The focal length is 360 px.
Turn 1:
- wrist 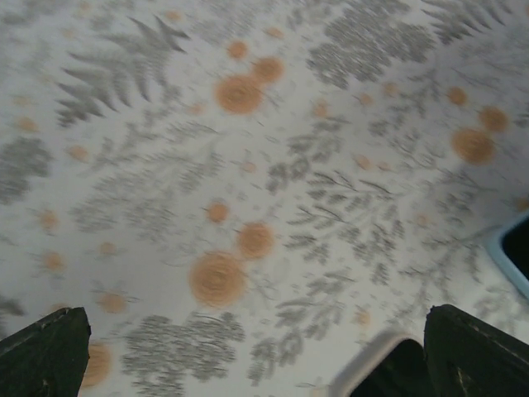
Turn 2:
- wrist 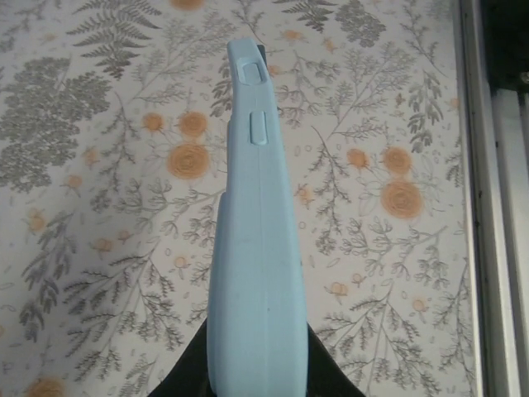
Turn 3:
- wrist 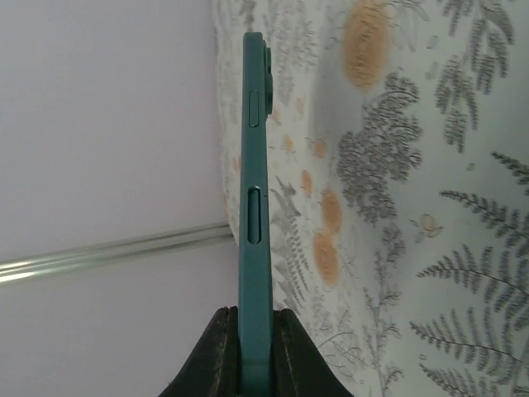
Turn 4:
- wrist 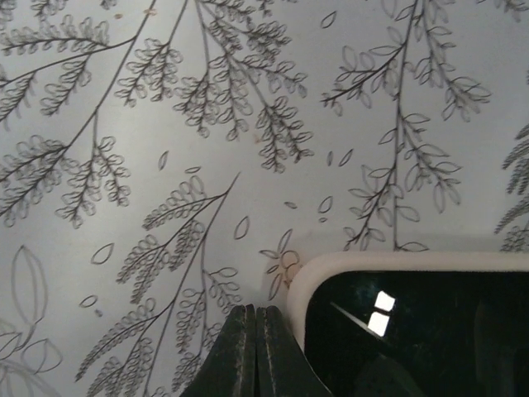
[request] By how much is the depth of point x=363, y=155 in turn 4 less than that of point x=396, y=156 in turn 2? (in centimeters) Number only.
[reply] 26
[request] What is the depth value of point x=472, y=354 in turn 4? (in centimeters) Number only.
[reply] 10
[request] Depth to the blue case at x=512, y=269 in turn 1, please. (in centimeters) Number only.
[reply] 28
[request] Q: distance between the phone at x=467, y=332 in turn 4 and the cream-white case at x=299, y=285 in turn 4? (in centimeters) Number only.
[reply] 5
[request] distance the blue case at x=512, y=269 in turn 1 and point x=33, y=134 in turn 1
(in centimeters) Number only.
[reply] 41
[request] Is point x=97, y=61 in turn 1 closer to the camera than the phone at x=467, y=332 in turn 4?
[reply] Nope.
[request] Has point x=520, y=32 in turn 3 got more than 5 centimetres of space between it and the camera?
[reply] Yep.
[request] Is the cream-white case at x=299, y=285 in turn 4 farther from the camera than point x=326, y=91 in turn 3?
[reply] Nope.
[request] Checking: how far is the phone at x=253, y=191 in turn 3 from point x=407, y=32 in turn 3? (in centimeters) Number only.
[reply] 10
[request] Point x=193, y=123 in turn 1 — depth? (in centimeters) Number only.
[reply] 32
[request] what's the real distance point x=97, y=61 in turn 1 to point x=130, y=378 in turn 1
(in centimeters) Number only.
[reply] 29
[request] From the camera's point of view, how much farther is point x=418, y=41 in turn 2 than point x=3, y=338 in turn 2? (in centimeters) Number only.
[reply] 15
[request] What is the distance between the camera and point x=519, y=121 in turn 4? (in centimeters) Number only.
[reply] 11
